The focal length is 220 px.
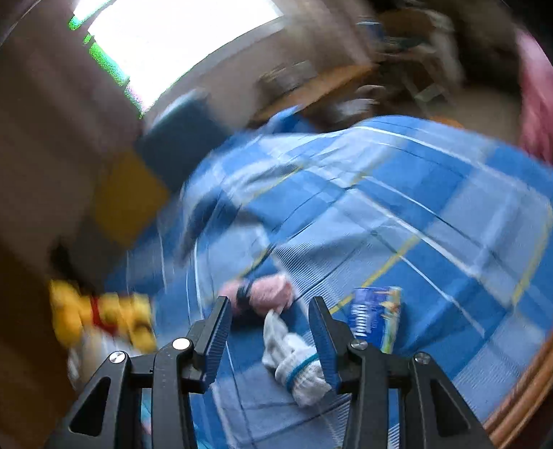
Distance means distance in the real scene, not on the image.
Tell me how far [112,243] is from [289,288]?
1.01 m

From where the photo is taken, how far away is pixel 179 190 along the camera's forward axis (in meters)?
0.85

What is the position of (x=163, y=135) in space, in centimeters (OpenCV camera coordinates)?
(-48.8, -40.1, 82.5)

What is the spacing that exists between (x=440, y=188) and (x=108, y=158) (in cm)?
130.4

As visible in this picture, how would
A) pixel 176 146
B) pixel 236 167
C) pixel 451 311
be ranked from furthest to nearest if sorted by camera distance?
pixel 176 146
pixel 236 167
pixel 451 311

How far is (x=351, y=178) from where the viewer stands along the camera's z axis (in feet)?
1.23

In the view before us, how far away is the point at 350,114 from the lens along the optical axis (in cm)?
80.5

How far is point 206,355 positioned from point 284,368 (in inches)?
5.82

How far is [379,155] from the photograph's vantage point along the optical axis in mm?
370

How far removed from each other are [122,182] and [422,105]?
184.3cm

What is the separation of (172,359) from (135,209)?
101.1cm

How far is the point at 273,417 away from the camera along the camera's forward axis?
0.18m

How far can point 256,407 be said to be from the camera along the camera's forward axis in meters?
0.20

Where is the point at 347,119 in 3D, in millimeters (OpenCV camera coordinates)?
(295, -441, 818)

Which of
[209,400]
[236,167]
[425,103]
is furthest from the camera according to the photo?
[425,103]

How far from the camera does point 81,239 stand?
82.7cm

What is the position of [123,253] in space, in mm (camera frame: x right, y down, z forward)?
(-745, 127, 889)

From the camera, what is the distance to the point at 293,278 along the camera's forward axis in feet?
1.02

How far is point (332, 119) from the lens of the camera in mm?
842

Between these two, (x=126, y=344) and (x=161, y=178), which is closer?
(x=126, y=344)

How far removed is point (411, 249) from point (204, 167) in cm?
73.9

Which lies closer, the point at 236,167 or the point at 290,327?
the point at 290,327

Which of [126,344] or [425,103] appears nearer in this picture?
[126,344]
